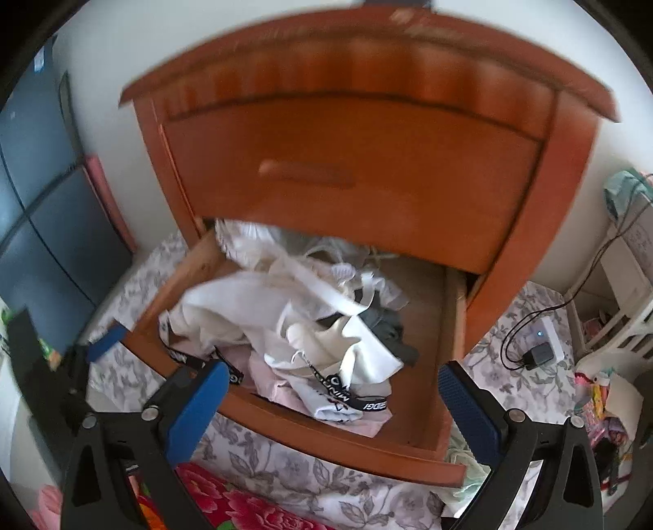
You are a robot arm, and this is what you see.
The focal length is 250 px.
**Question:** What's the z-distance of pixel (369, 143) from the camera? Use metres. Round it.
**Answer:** Approx. 0.17 m

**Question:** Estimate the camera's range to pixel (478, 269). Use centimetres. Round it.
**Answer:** Approx. 22 cm

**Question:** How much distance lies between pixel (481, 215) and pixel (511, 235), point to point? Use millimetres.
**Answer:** Approx. 35 mm

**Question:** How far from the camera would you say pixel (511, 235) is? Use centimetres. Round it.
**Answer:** Approx. 18 cm

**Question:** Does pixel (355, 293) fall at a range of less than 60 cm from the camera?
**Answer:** Yep

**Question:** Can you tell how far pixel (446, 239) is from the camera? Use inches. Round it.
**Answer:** Approx. 8 in

